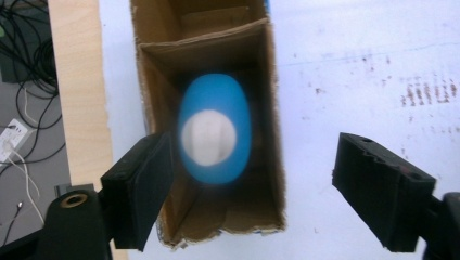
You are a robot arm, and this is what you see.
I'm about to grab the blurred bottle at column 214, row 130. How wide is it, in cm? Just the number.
5.0
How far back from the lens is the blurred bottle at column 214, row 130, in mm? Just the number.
139
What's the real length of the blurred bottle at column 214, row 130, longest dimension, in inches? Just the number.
3.1
